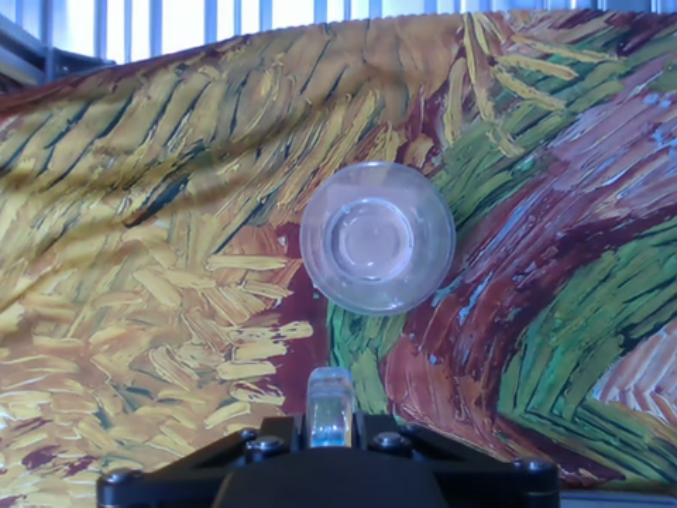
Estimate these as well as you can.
The point at <470, 289> is how far from the camera? 45.8 cm
How far into the scene is the point at <287, 229>, counting from the camera? 45.9 cm
What's the camera's distance to the point at <336, 89>? 45.7 cm
does the point at <57, 312> exceed 81 cm in distance from the camera
(Y/N) N
Please report the distance between the lens and the point at <267, 151>. 45.4 cm
How far apart, point to point, are the point at <57, 312> and the point at <27, 126>? 13.5 cm
